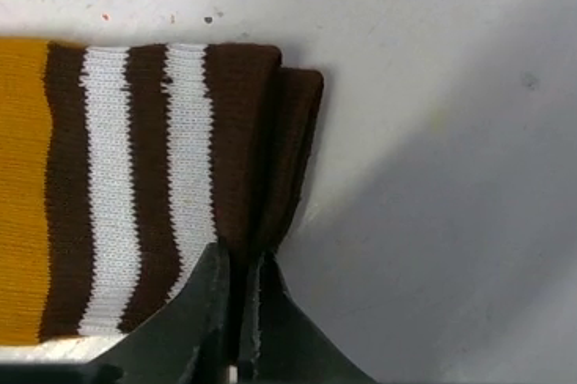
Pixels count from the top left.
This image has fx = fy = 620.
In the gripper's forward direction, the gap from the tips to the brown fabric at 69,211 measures 1.5 centimetres.
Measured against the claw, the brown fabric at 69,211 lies left.
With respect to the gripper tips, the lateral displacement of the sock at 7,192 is 6.4 centimetres to the left.
